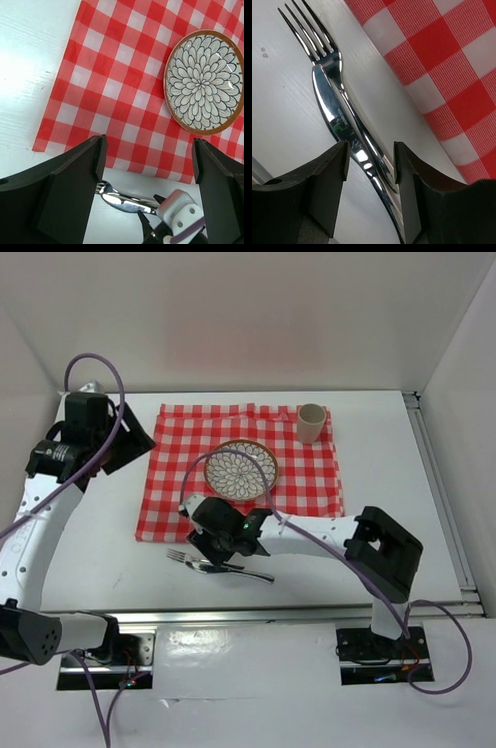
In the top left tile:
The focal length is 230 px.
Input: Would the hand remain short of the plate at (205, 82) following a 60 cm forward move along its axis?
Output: no
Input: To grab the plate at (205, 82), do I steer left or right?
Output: Should be right.
